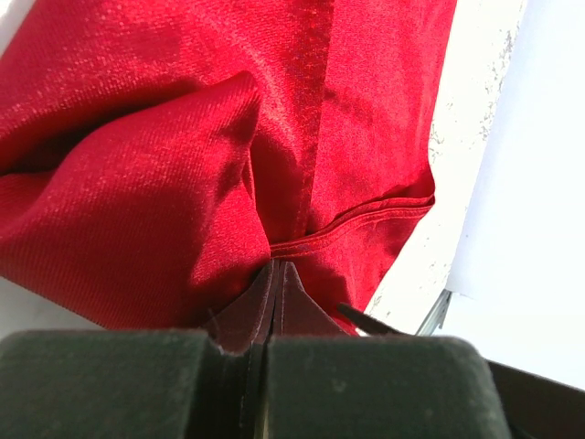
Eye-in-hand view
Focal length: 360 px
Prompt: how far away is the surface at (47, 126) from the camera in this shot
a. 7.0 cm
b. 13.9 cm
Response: a. 7.0 cm

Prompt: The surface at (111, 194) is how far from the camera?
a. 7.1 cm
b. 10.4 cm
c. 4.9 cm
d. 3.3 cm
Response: a. 7.1 cm

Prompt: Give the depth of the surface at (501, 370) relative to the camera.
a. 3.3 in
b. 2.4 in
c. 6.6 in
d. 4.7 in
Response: d. 4.7 in

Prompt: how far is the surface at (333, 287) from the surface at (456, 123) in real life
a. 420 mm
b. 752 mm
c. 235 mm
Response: c. 235 mm

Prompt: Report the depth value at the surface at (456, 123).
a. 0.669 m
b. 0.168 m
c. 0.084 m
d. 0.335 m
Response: d. 0.335 m

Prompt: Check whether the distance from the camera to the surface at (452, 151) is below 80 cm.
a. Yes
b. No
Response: a. Yes

